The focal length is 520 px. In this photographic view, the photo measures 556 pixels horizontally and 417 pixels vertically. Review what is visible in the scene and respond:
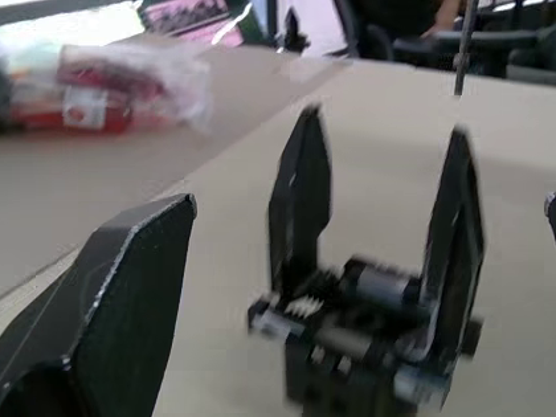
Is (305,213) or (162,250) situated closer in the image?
(162,250)

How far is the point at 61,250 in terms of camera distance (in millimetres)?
331

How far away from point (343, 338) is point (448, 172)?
66 millimetres

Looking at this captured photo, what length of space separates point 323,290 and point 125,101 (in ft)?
1.160

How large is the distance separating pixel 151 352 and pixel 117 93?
1.463ft

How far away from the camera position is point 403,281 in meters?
0.196

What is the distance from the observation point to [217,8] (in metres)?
1.048

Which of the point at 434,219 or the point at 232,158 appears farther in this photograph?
the point at 232,158

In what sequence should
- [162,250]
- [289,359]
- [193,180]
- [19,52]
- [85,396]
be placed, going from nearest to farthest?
[85,396] → [162,250] → [289,359] → [193,180] → [19,52]

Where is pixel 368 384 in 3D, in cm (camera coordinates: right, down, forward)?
(2.9, 5.5, 16.5)

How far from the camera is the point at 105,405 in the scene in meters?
0.068

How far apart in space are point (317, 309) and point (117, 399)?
127mm

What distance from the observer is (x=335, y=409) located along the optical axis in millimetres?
177

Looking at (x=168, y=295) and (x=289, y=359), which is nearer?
(x=168, y=295)

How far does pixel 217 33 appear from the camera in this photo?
1.039 metres

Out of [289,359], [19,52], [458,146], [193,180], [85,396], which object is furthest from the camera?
[19,52]

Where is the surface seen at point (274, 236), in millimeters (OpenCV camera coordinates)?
(-1, 10, 185)

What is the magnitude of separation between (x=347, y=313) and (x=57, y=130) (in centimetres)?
39.8

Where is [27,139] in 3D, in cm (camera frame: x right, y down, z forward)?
(-22.1, -6.2, 48.2)

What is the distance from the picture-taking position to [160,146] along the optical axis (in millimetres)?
462

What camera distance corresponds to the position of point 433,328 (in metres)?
0.165

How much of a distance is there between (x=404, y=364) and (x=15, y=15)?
91.7 centimetres

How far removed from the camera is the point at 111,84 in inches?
19.53
